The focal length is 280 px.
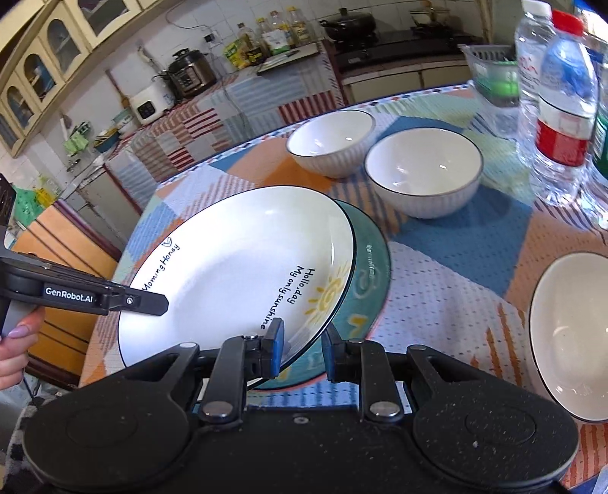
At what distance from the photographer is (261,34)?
3.794 feet

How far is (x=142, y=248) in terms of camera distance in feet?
1.601

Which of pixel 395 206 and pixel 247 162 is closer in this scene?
pixel 395 206

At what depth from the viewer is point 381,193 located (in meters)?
0.258

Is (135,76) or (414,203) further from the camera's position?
(135,76)

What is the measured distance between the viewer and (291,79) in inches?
41.64

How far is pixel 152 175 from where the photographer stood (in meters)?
1.446

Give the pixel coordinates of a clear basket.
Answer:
[490,72]

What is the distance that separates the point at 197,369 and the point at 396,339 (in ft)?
0.581

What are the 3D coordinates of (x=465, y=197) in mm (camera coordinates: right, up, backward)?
(150, 60, -221)

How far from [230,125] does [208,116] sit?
11.8 centimetres

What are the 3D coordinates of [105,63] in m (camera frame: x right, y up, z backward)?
(-1.279, 1.320, -1.180)

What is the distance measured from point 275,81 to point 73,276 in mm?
1228

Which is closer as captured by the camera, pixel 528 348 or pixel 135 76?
pixel 528 348

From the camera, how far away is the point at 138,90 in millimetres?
1386

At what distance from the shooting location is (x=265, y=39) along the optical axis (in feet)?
3.776

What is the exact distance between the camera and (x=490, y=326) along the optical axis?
0.190 m

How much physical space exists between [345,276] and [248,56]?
1572 millimetres
